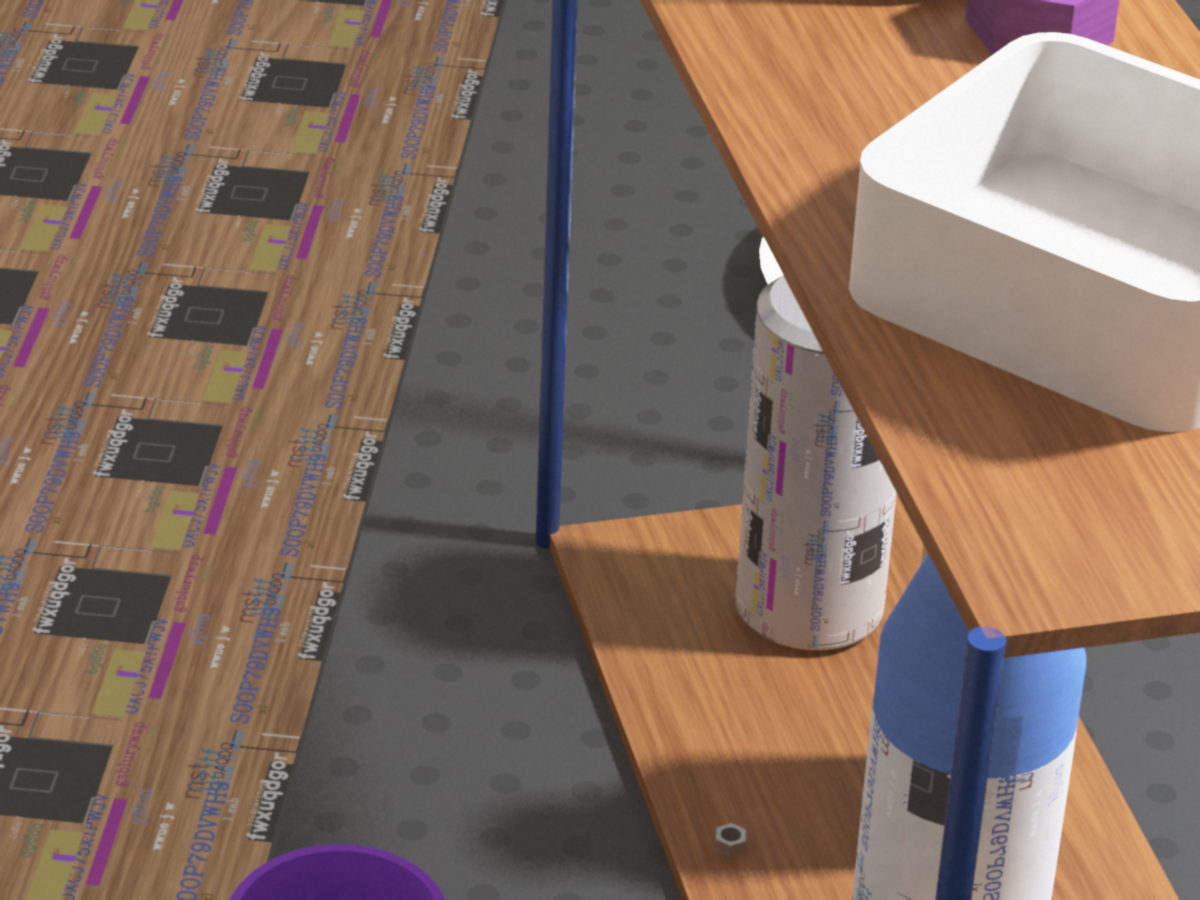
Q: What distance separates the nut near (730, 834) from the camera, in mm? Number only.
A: 1137
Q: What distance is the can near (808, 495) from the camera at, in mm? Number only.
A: 1175
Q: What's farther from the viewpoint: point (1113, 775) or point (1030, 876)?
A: point (1113, 775)
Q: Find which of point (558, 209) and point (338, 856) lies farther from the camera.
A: point (558, 209)
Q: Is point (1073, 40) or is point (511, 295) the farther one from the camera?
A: point (511, 295)
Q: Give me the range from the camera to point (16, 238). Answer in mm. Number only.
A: 2774
